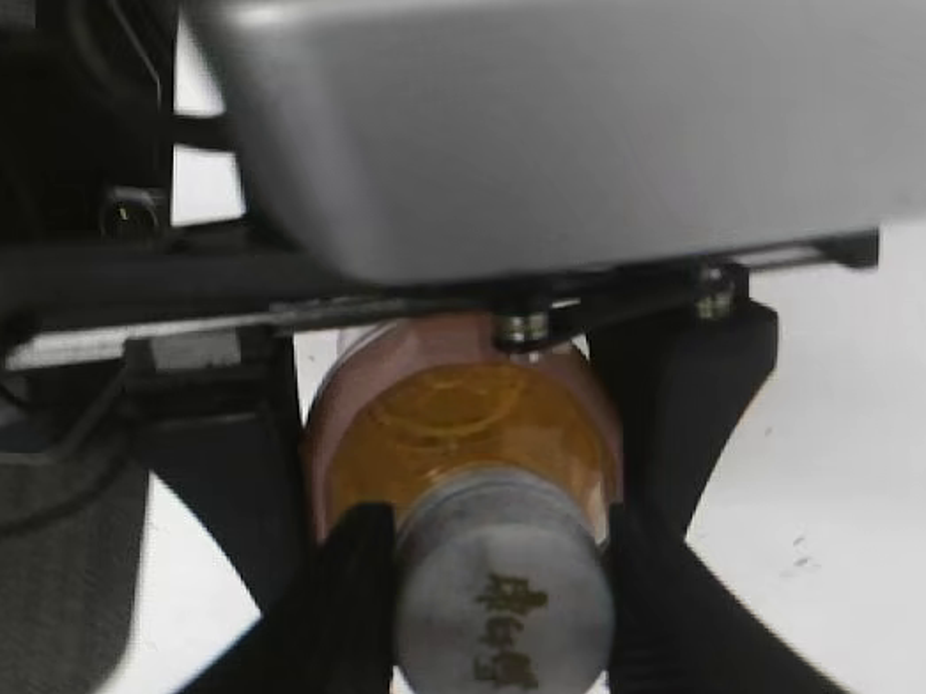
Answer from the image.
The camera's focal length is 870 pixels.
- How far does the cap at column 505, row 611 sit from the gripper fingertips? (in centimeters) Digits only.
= 1.7
